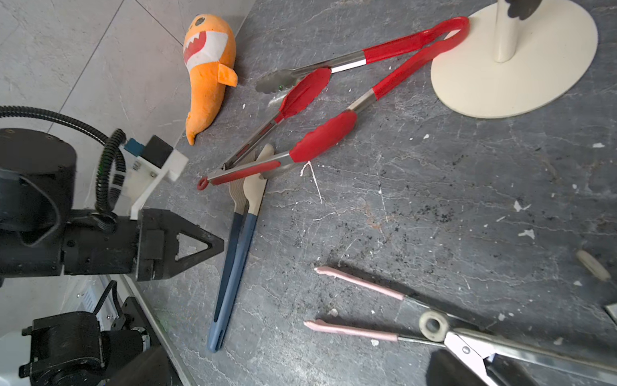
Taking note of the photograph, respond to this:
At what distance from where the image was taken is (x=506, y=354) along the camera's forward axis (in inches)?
7.70

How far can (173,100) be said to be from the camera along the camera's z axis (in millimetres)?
629

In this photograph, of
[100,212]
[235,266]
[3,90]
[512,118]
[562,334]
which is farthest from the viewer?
[3,90]

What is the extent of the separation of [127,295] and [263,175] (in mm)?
352

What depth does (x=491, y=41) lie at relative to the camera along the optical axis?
312 millimetres

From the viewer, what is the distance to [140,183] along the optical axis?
28.9 centimetres

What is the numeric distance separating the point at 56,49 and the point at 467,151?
65.9 centimetres

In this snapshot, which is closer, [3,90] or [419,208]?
[419,208]

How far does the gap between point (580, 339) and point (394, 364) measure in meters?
0.143

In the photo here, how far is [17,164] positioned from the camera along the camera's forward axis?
0.186 metres

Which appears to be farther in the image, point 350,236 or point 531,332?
point 350,236

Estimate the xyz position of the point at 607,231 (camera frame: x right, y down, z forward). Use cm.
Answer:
(23.7, 2.9, 22.0)

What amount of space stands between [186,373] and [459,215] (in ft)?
1.340

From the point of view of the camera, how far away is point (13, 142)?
0.200 meters

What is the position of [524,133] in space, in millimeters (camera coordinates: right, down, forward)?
(209, -53, 271)

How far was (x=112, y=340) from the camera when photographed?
38.1cm

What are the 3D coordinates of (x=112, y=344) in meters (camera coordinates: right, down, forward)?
(-0.289, 0.209, 0.379)

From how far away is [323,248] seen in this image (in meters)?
0.334

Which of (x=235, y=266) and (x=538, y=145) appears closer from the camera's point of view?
(x=538, y=145)

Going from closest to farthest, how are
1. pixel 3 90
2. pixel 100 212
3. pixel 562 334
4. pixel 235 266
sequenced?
pixel 562 334
pixel 100 212
pixel 235 266
pixel 3 90

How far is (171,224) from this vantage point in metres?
0.280

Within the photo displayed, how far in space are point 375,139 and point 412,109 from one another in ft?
0.177

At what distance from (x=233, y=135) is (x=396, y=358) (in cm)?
41.1
